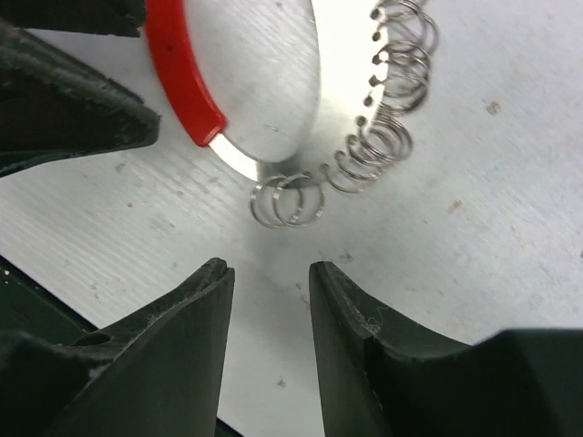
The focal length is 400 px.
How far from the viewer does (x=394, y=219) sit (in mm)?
175

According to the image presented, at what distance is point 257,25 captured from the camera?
159mm

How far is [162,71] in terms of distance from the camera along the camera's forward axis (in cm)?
16.2

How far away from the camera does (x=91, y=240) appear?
0.593 ft

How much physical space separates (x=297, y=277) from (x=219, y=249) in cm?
3.8

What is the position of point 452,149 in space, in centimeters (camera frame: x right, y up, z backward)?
(6.7, 2.9, -16.8)

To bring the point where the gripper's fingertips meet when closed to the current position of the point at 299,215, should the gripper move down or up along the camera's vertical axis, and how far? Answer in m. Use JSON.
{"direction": "up", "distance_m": 0.019}

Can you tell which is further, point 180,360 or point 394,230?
point 394,230

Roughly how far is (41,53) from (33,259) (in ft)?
0.470

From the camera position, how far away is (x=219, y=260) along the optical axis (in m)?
0.138

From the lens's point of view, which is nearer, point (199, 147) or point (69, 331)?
point (199, 147)

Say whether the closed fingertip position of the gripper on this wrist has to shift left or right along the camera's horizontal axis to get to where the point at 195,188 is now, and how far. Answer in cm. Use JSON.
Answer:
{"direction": "left", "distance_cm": 3.4}

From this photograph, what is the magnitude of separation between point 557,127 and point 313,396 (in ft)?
0.531

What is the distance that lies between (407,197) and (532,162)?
53mm

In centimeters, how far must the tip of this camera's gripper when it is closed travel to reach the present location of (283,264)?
3.2

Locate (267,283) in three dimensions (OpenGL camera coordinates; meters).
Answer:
(-0.011, -0.030, -0.183)

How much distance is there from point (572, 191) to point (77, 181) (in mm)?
216

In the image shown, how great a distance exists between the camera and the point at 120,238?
0.180m

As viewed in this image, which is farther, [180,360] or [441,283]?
[441,283]

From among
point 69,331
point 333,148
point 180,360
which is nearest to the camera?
point 180,360

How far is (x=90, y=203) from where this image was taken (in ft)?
0.580

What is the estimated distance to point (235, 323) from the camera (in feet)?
0.616

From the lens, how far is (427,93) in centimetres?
16.3

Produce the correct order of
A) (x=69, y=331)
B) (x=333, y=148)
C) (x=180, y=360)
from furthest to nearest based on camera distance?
(x=69, y=331) > (x=333, y=148) > (x=180, y=360)

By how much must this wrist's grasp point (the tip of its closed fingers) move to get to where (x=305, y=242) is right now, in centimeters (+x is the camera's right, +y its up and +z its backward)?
(1.5, 0.7, -2.9)

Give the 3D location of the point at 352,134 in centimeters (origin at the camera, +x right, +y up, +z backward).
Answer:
(2.5, 3.5, -16.7)

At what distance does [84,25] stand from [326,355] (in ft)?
0.380
